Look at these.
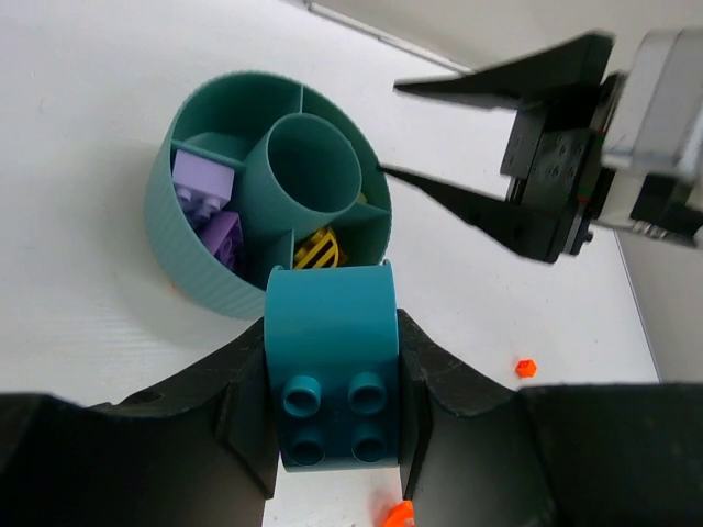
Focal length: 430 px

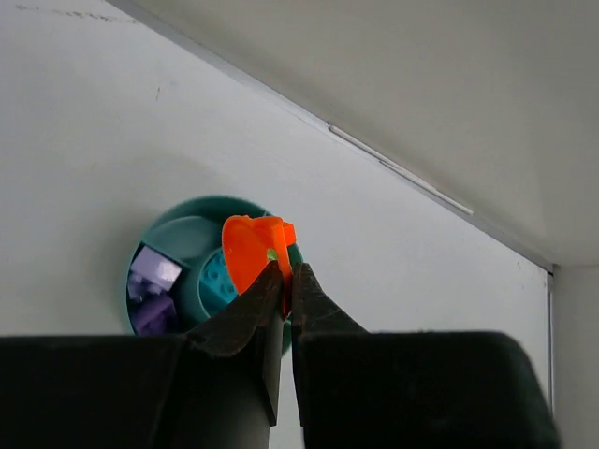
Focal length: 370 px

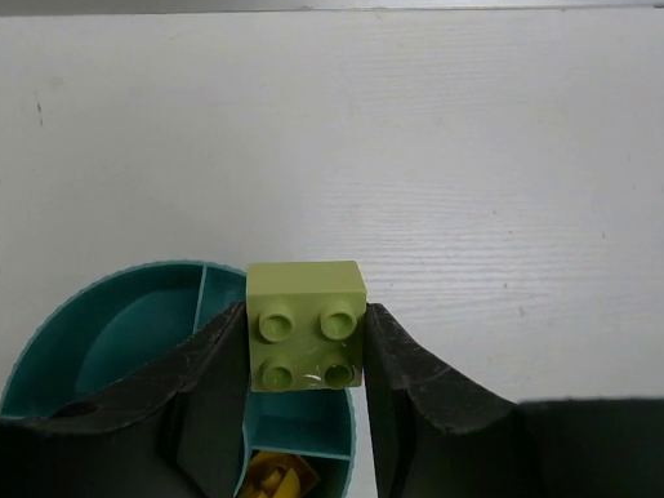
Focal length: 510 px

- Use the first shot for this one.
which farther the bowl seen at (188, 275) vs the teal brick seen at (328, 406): The bowl.
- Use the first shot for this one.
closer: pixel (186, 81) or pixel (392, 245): Pixel (186, 81).
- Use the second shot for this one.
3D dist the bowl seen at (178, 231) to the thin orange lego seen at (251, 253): 199 mm.
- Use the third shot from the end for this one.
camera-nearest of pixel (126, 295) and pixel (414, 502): Pixel (414, 502).
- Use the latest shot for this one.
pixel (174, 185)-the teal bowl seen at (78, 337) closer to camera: The teal bowl seen at (78, 337).
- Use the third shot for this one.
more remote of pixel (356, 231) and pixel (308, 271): Pixel (356, 231).
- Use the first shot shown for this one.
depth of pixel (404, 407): 96 mm.
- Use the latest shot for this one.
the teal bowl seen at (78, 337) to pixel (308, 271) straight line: 161 mm.
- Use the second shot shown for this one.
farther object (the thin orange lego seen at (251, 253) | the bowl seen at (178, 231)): The bowl.
